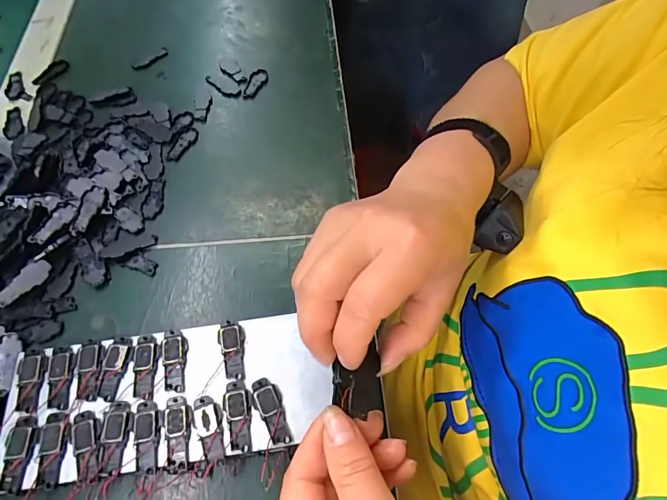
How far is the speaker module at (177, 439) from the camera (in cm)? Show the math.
Opposite edges: (176, 396), (178, 471)
True size ≈ 4.4 cm
Apparent size = √((178 − 176)² + (471 − 396)²) = 75 px
Focal length ≈ 390 px
Distance = focal length × true size / apparent size = 390 × 4.4 / 75 = 22.9 cm
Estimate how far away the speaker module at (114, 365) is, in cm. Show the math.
Opposite edges: (121, 337), (106, 401)
True size ≈ 4.1 cm
Apparent size = √((121 − 106)² + (401 − 337)²) = 66 px
Distance = focal length × true size / apparent size = 390 × 4.1 / 66 = 24.2 cm
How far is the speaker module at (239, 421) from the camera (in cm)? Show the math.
Opposite edges: (234, 381), (243, 453)
True size ≈ 4.3 cm
Apparent size = √((243 − 234)² + (453 − 381)²) = 73 px
Distance = focal length × true size / apparent size = 390 × 4.3 / 73 = 23.0 cm
